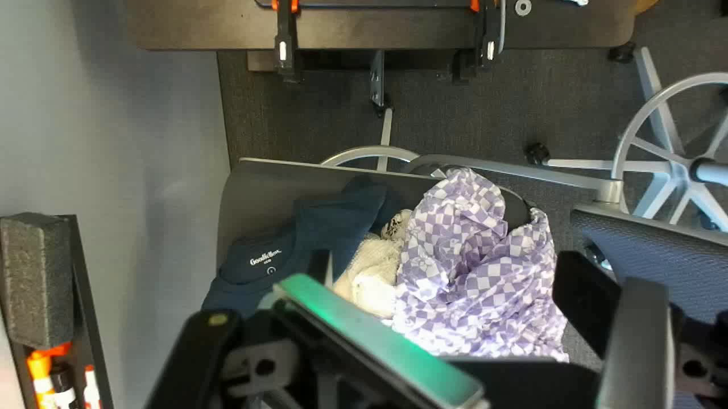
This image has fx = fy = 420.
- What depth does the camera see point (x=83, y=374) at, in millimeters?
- 442 mm.
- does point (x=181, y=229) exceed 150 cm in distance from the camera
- No.
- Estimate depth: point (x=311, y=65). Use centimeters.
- 123.6 cm.
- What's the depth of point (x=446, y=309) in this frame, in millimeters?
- 524 mm.
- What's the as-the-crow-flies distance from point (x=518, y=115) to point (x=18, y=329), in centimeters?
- 130.2 cm.
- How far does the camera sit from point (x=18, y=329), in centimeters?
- 40.3 cm.
